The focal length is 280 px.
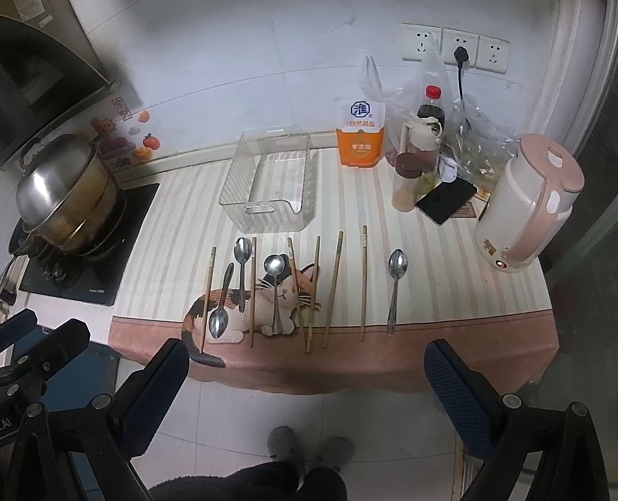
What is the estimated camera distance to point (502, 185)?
381 millimetres

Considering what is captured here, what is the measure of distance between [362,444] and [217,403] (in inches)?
25.74

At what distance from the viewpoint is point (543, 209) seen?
28.5 centimetres

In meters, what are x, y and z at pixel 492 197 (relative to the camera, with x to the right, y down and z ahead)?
(0.327, -0.097, 0.423)

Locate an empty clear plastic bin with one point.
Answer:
[272,185]

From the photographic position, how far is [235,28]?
1.410ft

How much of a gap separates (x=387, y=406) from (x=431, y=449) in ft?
0.92

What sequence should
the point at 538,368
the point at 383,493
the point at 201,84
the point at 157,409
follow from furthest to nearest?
the point at 383,493 > the point at 201,84 > the point at 538,368 > the point at 157,409

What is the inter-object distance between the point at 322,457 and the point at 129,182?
4.074ft

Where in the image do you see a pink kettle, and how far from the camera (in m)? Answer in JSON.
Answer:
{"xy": [532, 197], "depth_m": 0.307}

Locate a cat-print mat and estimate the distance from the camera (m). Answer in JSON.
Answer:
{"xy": [445, 280], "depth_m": 0.472}

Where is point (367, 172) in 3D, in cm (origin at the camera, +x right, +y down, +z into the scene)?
(13.5, -18.4, 63.5)

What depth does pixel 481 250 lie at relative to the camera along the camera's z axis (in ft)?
1.56

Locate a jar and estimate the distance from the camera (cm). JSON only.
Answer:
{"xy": [406, 180], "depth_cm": 49.3}

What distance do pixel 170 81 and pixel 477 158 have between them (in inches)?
28.45

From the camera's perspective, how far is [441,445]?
2.795 feet

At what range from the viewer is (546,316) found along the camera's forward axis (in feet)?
1.28

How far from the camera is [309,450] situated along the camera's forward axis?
0.93m

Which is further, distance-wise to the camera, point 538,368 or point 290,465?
point 290,465

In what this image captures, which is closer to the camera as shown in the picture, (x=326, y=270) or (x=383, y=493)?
(x=326, y=270)

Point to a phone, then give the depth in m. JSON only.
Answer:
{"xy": [445, 199], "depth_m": 0.554}

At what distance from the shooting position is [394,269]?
1.606 feet
